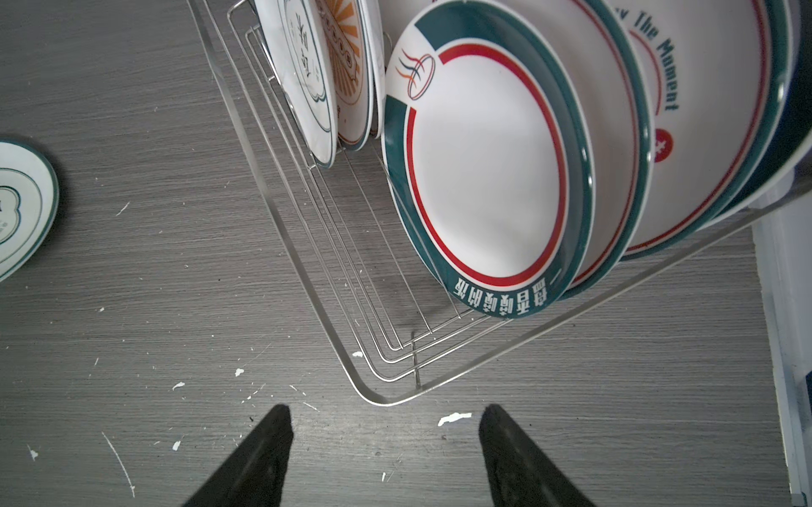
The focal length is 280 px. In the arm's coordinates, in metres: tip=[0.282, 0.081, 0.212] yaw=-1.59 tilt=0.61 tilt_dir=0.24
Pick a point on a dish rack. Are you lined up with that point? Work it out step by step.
Dish rack: pixel (390, 317)
Spot straight below the gripper: (419, 333)
Error right in the image ~ -0.030 m
Error up in the image ~ 0.014 m
Image right, in the arm's axes = (cos(yaw), sin(yaw)) = (cos(-1.59), sin(-1.59)) = (-0.019, -1.000)
Image up, in the arm's axes = (-sin(yaw), cos(yaw)) = (1.000, -0.019)
Move = error right * image right + error up * image up = -0.030 * (-0.019, -1.000) + 0.014 * (1.000, -0.019) = (0.015, 0.030) m
New position = tip + move = (0.282, 0.081) + (0.015, 0.030) = (0.297, 0.111) m
Length of the move = sqrt(0.015**2 + 0.030**2) = 0.034 m
Lined up (within 0.02 m)? 0.034 >= 0.02, so no
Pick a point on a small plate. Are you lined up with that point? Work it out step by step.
Small plate: pixel (714, 50)
Spot straight below the gripper: (419, 333)
Error right in the image ~ 0.147 m
Error up in the image ~ 0.142 m
Image right, in the arm's axes = (cos(yaw), sin(yaw)) = (cos(-1.59), sin(-1.59)) = (-0.019, -1.000)
Image up, in the arm's axes = (-sin(yaw), cos(yaw)) = (1.000, -0.019)
Move = error right * image right + error up * image up = 0.147 * (-0.019, -1.000) + 0.142 * (1.000, -0.019) = (0.139, -0.150) m
New position = tip + move = (0.282, 0.081) + (0.139, -0.150) = (0.421, -0.069) m
Length of the move = sqrt(0.139**2 + (-0.150)**2) = 0.205 m
Lined up (within 0.02 m)? 0.205 >= 0.02, so no
